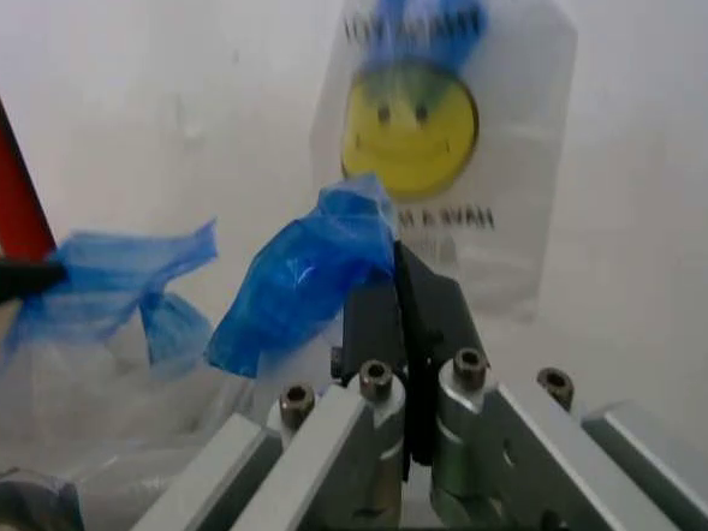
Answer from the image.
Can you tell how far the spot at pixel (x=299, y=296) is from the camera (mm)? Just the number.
128
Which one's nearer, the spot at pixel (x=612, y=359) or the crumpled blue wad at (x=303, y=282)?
crumpled blue wad at (x=303, y=282)
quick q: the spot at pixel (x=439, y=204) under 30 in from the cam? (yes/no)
yes
